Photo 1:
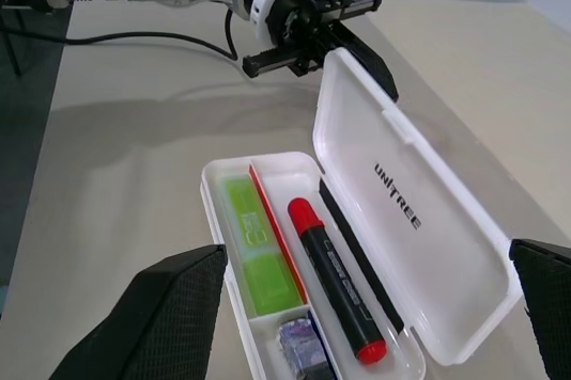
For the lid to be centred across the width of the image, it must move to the left.
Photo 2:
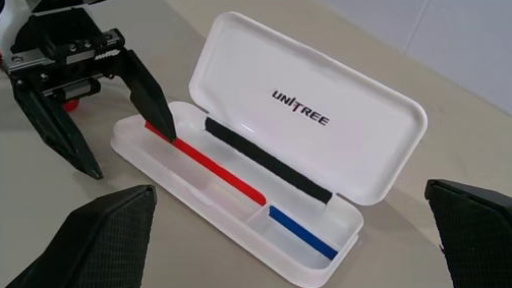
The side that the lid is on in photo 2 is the right.
